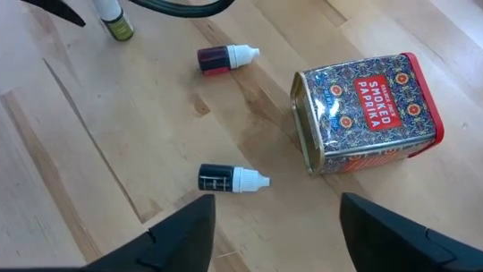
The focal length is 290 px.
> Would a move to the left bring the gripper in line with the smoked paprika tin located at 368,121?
no
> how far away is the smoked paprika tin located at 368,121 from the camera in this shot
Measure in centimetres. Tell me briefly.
The camera is 18.0 cm from the smoked paprika tin located at 368,121.
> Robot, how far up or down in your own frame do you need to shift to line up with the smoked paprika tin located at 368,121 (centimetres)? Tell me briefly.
You need 1.6 cm up.
